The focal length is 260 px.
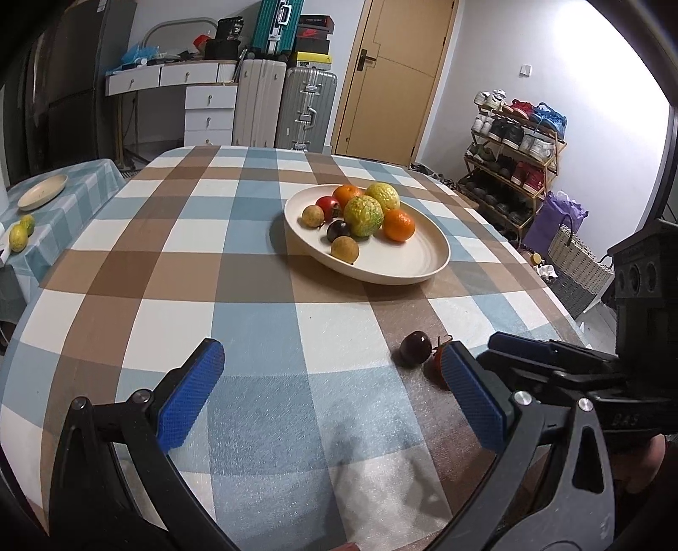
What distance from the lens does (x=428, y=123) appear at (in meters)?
2.298

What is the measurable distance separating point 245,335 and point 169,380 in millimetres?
103

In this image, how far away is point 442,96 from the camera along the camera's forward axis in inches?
82.23

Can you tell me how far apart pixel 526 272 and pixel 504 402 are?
0.408 m

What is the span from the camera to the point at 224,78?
49.68 inches

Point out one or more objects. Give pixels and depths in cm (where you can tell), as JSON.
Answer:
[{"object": "cream plate", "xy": [407, 263], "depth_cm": 28.8}, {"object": "red tomato", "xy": [441, 359], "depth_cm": 10.9}, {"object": "wooden door", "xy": [398, 72], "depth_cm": 189.0}, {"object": "table", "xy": [254, 305], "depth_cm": 20.0}, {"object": "shoe rack", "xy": [512, 157], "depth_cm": 136.8}, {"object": "empty-looking plate", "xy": [42, 192]}]

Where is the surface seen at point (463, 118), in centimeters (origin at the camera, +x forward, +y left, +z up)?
(190.0, -121.0, 134.5)

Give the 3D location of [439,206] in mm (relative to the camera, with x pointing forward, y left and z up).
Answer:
(483, -215, 118)

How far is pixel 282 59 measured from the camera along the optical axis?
131.7 centimetres

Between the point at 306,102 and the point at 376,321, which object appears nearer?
the point at 376,321

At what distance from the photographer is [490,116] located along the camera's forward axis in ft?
4.414

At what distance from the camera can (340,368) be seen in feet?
0.566

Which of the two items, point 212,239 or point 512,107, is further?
point 512,107

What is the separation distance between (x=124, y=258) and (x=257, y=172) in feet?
0.920

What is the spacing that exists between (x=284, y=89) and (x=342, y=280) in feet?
5.588

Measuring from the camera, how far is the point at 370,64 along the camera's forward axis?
1.801 meters

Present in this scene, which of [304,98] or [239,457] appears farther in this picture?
[304,98]

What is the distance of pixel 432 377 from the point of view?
17.7 cm
